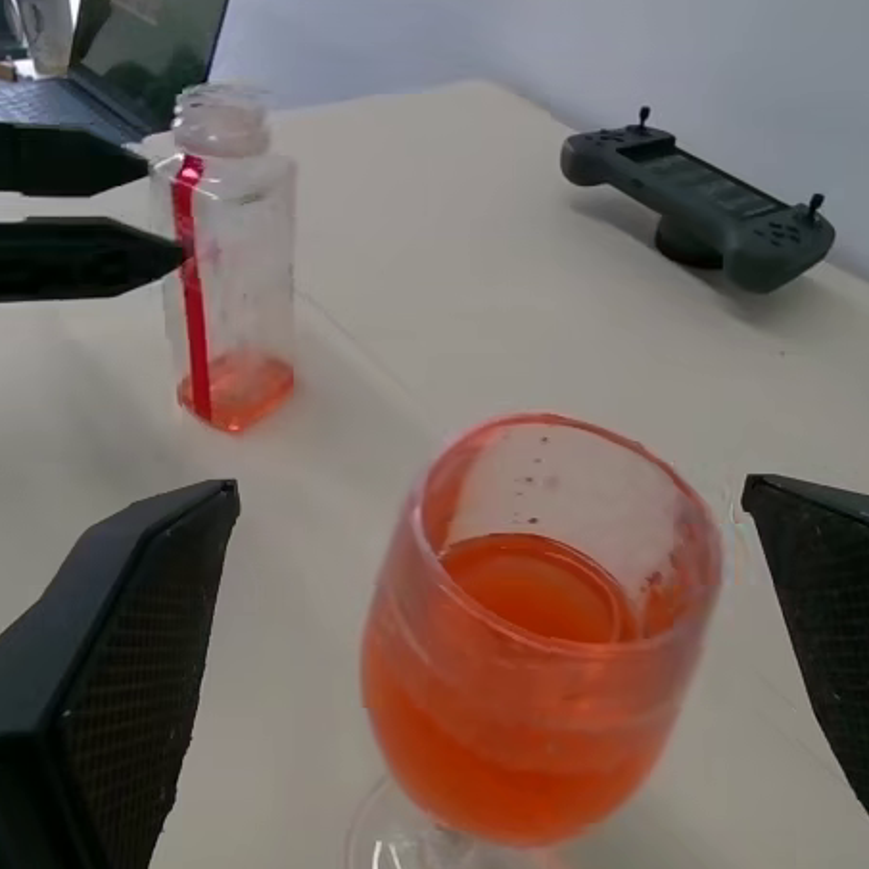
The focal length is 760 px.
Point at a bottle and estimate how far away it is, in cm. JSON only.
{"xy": [225, 192], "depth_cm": 29.8}
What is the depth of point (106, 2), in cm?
104.8
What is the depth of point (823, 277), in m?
0.578
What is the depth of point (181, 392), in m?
0.382
